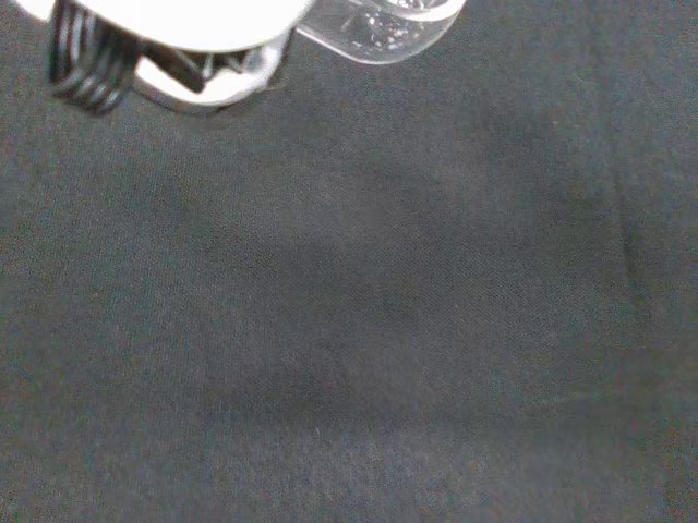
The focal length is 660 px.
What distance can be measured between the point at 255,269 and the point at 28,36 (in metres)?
0.09

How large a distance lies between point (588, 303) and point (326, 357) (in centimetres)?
7.8

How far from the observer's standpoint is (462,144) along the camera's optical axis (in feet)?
0.67

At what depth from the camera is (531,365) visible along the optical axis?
0.594ft

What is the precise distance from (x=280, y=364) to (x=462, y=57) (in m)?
0.12

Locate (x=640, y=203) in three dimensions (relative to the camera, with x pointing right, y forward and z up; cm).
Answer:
(9.0, 21.0, 1.9)

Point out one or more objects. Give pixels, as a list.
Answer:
- weighing funnel (377,27)

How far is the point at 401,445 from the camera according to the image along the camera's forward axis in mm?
166

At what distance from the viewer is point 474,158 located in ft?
0.67

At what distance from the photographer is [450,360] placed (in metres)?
0.18

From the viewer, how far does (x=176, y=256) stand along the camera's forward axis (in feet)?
0.57

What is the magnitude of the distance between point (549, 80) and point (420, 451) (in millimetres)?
130

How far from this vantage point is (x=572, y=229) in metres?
0.20

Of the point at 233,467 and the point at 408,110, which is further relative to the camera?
the point at 408,110

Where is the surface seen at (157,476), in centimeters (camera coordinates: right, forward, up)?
(-4.4, 15.2, -4.9)

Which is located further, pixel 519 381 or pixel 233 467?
pixel 519 381

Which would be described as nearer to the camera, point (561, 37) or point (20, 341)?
point (20, 341)

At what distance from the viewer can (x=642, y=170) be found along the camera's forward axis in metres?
0.21
